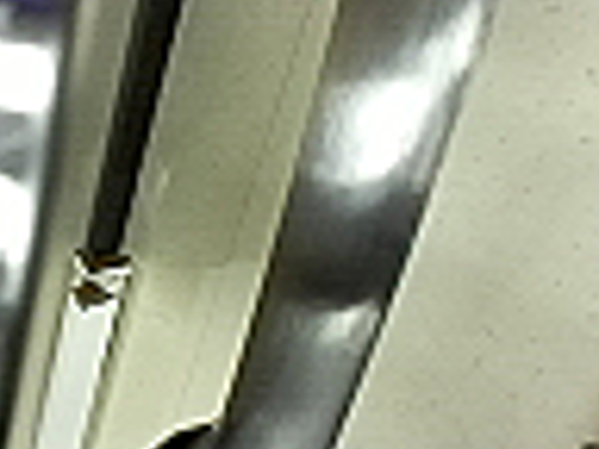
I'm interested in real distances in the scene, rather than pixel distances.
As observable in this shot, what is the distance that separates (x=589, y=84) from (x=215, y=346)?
0.694m

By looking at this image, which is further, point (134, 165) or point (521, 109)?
point (134, 165)

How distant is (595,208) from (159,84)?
2.312ft

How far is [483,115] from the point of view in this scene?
0.692m

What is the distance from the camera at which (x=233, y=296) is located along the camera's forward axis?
0.951m

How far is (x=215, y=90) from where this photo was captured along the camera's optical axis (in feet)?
3.023

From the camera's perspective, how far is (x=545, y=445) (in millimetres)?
675

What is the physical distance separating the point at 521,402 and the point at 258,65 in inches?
23.65

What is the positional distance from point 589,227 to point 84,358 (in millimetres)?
865

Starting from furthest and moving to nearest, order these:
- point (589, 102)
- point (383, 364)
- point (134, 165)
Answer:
point (134, 165), point (383, 364), point (589, 102)

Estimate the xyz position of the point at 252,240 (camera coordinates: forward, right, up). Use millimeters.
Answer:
(915, -75, -25)

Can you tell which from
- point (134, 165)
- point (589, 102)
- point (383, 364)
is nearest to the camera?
point (589, 102)

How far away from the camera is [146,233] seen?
3.361 feet

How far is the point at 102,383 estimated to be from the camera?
1.149m

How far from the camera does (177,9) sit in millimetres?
934

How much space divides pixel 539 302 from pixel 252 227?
444 mm

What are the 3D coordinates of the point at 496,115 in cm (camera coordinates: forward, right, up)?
(68.4, 24.2, 13.5)

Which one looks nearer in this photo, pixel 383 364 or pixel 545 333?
pixel 545 333

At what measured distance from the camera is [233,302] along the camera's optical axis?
0.951 m

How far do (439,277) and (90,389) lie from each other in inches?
29.01

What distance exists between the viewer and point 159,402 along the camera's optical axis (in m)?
1.089

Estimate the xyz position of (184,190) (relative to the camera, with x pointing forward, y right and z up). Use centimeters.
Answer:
(96.9, -19.7, 5.9)

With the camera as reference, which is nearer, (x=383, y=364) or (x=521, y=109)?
(x=521, y=109)
